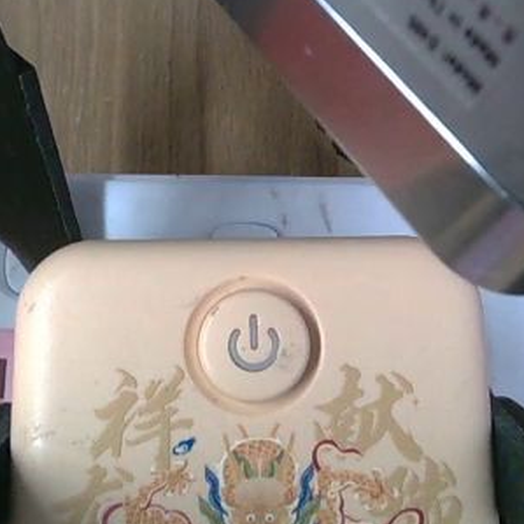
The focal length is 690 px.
Q1. I need the width of the power button. Measure in m. Just the number.
A1. 0.013

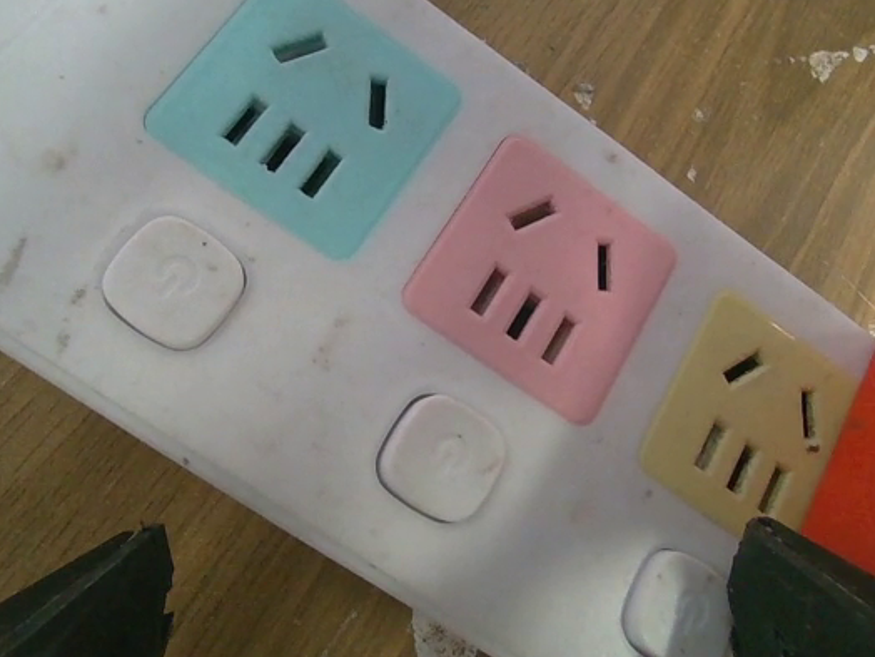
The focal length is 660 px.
Q2. I need the width of the pink rounded plastic plug @ (543, 278). Measure in m. Just the number.
A2. 0.033

